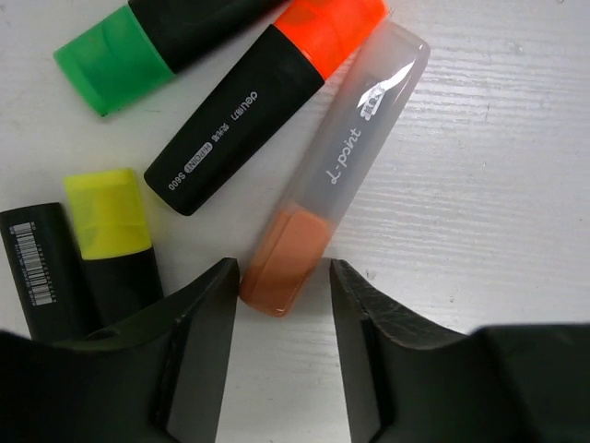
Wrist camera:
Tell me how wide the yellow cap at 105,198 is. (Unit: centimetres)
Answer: 2.5
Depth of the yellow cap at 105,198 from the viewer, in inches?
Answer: 5.2
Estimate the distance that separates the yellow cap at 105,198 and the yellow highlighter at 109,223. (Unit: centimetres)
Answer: 0.9
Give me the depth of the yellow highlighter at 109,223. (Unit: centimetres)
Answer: 13.4
